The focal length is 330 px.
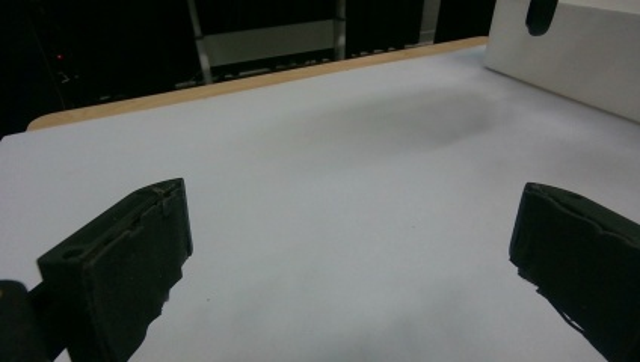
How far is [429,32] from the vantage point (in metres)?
2.491

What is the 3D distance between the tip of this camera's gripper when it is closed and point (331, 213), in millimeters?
118

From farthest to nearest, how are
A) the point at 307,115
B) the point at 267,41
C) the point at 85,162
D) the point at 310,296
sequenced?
1. the point at 267,41
2. the point at 307,115
3. the point at 85,162
4. the point at 310,296

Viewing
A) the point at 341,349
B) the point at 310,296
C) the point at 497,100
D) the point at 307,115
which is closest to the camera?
the point at 341,349

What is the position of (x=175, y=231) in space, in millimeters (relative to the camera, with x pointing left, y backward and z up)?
(36, -82, -13)

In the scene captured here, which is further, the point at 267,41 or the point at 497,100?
the point at 267,41

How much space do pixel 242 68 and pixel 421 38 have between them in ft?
5.022

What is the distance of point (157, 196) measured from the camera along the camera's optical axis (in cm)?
7.8

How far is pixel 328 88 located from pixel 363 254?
10.48 inches

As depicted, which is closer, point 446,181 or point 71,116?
point 446,181

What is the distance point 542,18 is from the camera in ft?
0.680

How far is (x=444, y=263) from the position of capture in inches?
7.65

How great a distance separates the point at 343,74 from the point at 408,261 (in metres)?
0.322

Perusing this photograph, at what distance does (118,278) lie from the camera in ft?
0.204

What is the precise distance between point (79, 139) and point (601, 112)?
1.766 feet

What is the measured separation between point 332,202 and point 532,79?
1.103ft

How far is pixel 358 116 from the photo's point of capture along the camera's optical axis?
1.138ft

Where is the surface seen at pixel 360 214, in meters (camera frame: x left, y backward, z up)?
(-0.029, -0.228, -0.024)

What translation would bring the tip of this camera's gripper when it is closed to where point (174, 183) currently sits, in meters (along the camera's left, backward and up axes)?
(0.048, 0.028, 0.006)

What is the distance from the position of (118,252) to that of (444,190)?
0.229 metres

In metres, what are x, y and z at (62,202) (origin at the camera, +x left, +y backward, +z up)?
(0.188, -0.238, -0.016)

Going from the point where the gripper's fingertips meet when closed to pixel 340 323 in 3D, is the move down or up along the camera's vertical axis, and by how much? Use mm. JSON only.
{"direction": "down", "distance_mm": 66}

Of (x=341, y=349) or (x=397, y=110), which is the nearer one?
(x=341, y=349)

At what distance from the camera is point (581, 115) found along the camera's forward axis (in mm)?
345

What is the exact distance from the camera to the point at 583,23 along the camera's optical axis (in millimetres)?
337

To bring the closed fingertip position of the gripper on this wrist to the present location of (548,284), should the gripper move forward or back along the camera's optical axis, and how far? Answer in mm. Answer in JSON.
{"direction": "back", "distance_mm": 32}

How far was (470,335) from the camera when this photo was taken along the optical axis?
159 mm
